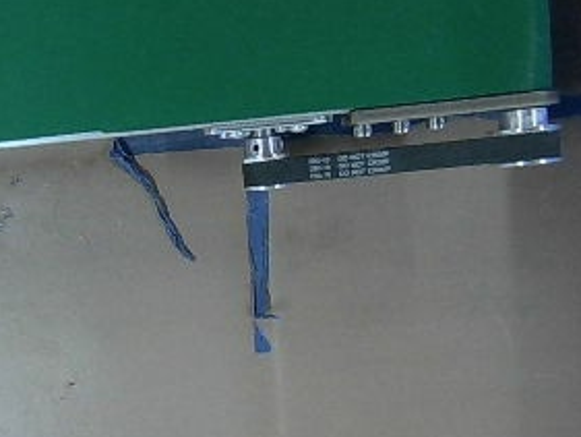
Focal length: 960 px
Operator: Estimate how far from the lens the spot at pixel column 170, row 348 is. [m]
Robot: Maybe 0.449 meters.
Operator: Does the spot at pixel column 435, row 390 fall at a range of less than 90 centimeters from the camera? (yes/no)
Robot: yes
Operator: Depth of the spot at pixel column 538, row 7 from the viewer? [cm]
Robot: Roughly 38.3 centimeters.
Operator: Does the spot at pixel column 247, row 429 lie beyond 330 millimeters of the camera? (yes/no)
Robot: yes
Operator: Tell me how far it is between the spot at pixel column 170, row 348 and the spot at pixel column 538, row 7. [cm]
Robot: Around 21.5 centimeters, point to point.
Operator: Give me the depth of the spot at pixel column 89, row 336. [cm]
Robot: Its depth is about 44.5 centimeters.
